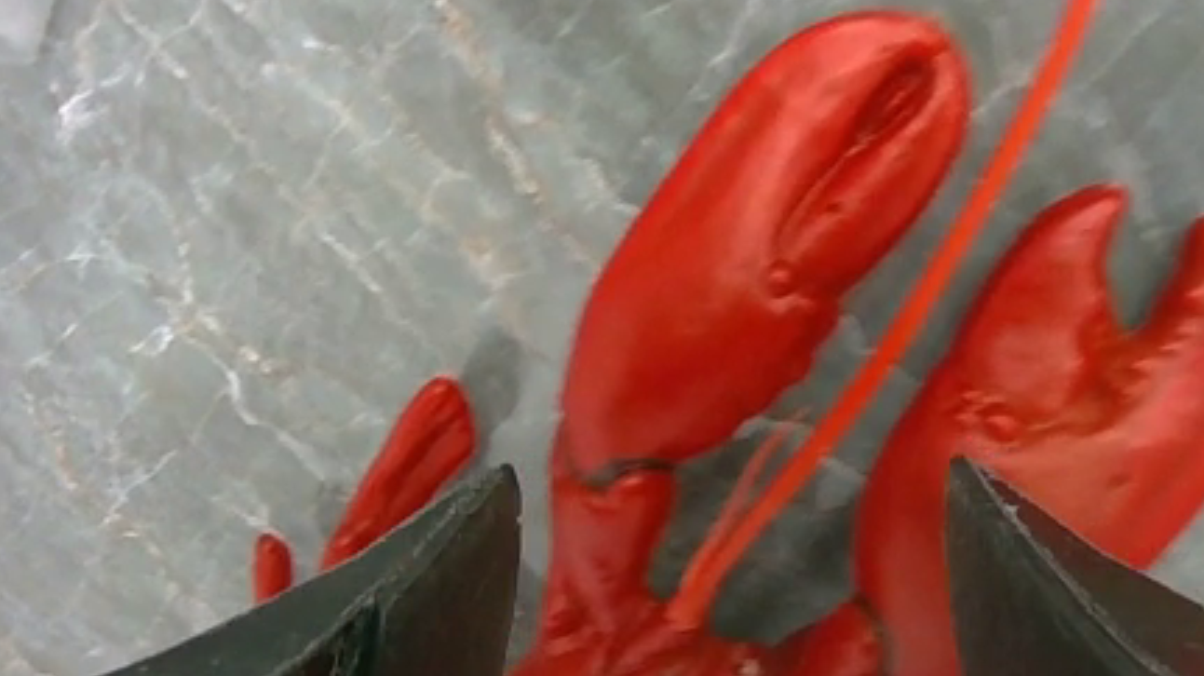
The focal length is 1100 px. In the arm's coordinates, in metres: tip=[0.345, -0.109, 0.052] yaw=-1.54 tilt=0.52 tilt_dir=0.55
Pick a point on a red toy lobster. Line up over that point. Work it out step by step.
Red toy lobster: at (755, 319)
Going straight down, the gripper lands at: (768, 416)
Offset right in the image ≈ -0.001 m
Offset up in the image ≈ 0.017 m
Image right, in the arm's axes = (cos(yaw), sin(yaw)) = (cos(-1.54), sin(-1.54)) = (0.031, -1.000)
Image up, in the arm's axes = (-sin(yaw), cos(yaw)) = (1.000, 0.031)
Move = offset right × image right + offset up × image up = -0.001 × (0.031, -1.000) + 0.017 × (1.000, 0.031) = (0.017, 0.002) m
New position = tip + move = (0.345, -0.109) + (0.017, 0.002) = (0.362, -0.107) m
Length of the move = √(0.017² + 0.002²) = 0.017 m
Lined up already (within 0.02 m)? 0.017 < 0.02, so yes
